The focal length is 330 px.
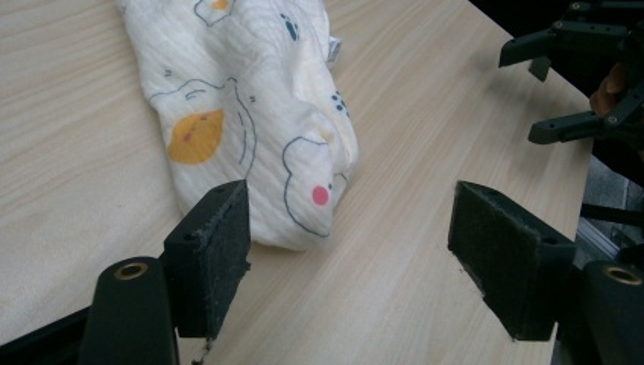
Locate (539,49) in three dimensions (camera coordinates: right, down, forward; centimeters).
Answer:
(18.7, -11.4, 28.0)

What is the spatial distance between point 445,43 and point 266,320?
0.30 m

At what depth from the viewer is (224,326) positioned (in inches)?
5.85

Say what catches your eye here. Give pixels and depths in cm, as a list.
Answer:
- cloth (251, 123): 14.6 cm

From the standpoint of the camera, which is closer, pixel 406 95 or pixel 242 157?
pixel 242 157

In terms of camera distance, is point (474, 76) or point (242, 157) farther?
point (474, 76)

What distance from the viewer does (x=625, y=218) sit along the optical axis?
110.0 centimetres

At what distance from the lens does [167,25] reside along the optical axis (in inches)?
7.01

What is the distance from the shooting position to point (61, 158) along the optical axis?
156 mm

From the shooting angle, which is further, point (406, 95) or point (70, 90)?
point (406, 95)

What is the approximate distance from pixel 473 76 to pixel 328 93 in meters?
0.20

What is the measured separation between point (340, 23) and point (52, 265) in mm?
255

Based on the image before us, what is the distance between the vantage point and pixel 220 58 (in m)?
0.17

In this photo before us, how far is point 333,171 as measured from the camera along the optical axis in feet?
0.52

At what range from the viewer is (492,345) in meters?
0.19

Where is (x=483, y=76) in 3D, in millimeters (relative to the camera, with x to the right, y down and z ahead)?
(156, -102, 316)

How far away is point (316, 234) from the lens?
6.04 inches

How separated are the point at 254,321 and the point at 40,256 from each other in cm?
9.4
